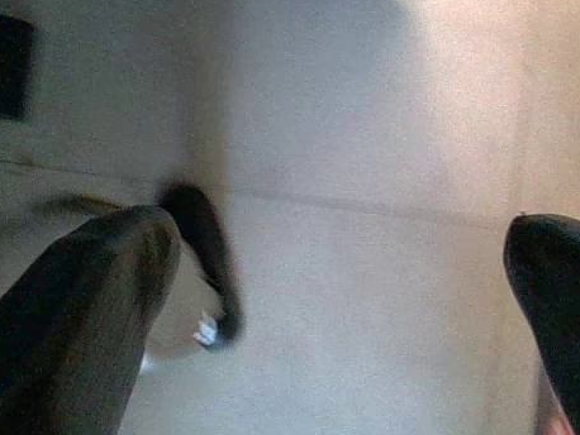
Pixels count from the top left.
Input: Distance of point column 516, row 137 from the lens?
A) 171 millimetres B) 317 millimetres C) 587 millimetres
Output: C
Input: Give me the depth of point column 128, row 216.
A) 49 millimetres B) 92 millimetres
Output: B
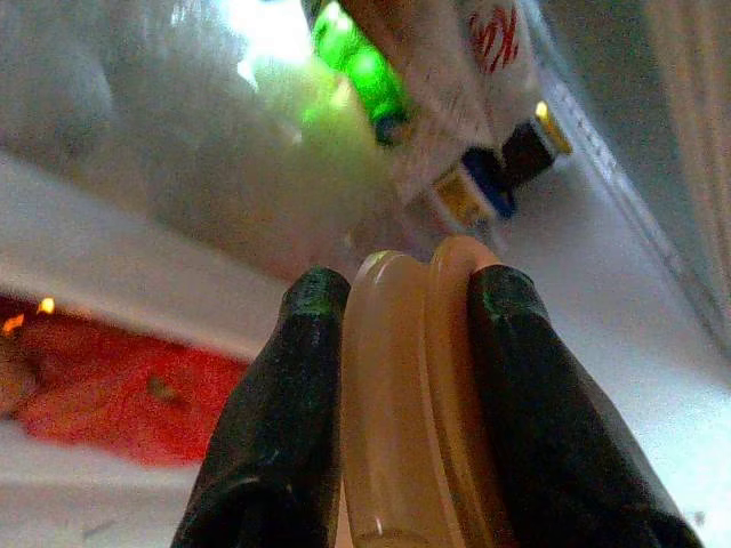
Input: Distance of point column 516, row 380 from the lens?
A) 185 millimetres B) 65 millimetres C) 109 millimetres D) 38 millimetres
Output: B
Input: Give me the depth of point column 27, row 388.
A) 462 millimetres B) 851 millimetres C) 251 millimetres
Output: C
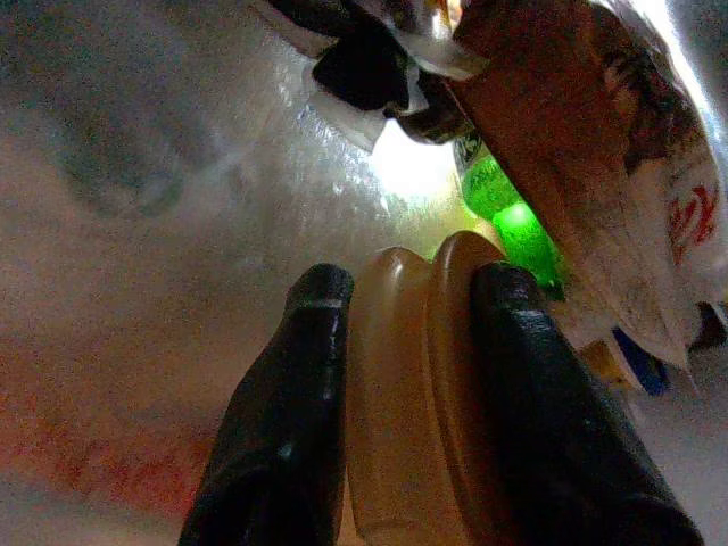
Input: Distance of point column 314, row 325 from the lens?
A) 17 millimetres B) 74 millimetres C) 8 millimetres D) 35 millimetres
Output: B
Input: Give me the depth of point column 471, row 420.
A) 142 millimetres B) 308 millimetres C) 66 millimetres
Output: C
